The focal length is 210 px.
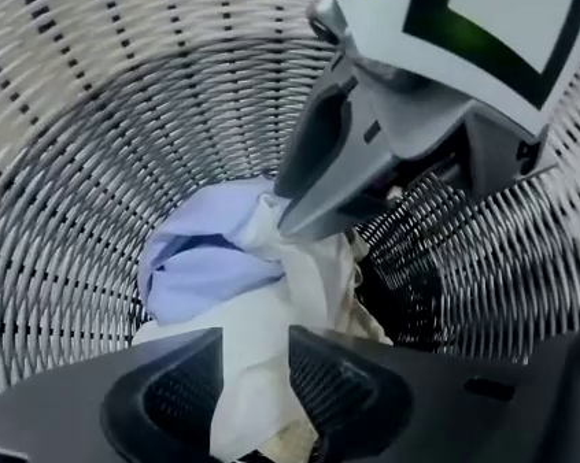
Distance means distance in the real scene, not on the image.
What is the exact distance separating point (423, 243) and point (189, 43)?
31.3cm

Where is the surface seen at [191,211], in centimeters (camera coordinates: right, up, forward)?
(-7.4, 1.5, 14.4)

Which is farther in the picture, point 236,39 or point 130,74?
point 236,39

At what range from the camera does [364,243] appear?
12.93 inches

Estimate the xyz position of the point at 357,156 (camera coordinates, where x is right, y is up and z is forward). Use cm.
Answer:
(2.8, 3.0, 8.2)

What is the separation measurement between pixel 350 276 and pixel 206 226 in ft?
0.506

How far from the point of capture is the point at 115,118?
0.101 metres

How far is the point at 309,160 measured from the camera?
0.141 meters

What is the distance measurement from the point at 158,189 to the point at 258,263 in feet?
0.378

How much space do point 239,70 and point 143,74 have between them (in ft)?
0.243

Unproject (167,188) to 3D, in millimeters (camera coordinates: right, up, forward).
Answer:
(-114, 41, 171)

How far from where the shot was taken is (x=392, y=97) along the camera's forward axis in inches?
2.78

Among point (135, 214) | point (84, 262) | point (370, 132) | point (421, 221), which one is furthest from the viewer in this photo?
point (421, 221)

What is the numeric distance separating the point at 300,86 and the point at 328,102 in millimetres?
83

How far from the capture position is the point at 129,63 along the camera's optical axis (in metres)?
0.087

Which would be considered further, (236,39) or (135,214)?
(135,214)

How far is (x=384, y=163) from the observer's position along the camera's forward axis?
2.88 inches

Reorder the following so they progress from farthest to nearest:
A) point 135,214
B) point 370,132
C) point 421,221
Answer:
1. point 421,221
2. point 135,214
3. point 370,132

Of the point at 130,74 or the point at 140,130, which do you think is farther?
the point at 140,130

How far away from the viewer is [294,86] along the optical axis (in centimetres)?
16.5

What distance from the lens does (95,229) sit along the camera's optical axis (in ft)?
0.364

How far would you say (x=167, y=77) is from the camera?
0.113 m

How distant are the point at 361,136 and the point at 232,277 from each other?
0.122 metres
